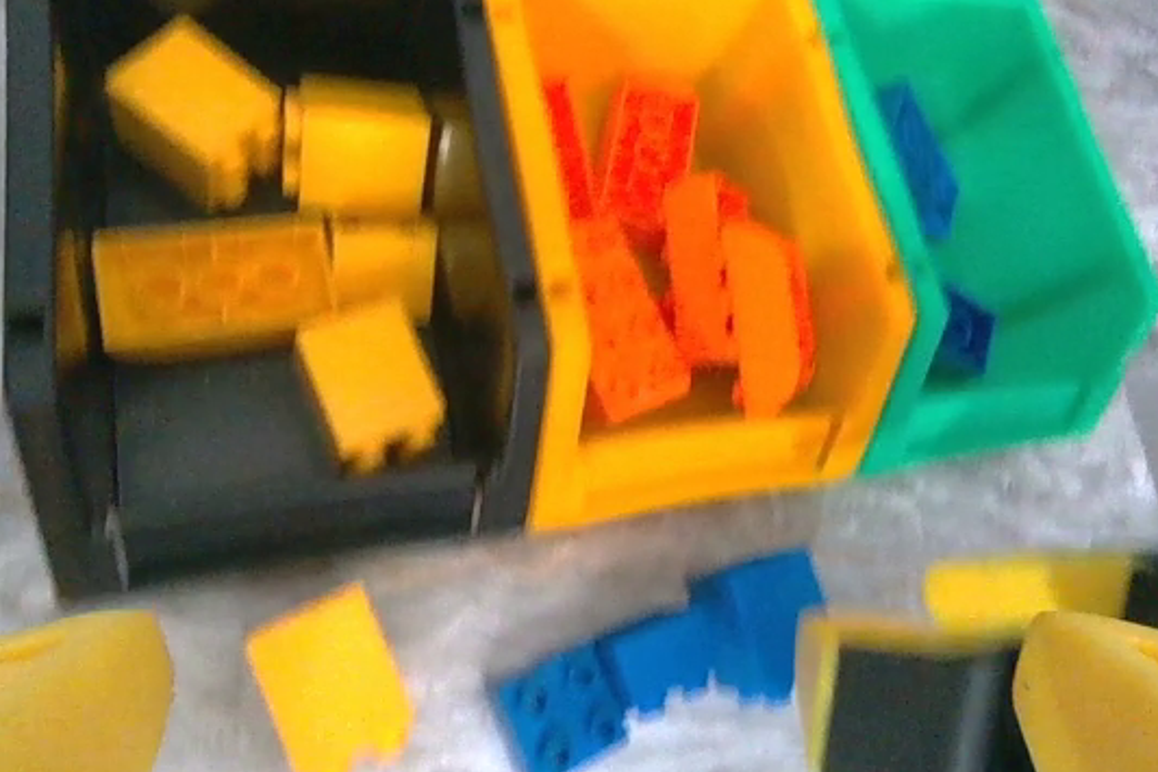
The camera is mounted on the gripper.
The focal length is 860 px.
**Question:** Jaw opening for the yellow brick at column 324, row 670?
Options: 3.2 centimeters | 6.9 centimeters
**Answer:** 3.2 centimeters

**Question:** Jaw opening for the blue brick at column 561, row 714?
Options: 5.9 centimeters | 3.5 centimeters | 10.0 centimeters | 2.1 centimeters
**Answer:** 3.5 centimeters

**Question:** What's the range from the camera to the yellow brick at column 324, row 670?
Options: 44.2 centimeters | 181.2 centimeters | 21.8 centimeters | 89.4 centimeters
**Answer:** 21.8 centimeters

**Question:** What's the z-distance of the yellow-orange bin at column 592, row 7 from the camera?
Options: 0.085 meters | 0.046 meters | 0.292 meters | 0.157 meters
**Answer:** 0.292 meters

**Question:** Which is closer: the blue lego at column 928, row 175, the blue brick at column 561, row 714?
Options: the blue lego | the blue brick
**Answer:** the blue brick

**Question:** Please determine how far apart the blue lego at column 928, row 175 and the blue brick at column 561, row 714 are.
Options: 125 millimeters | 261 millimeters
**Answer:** 261 millimeters

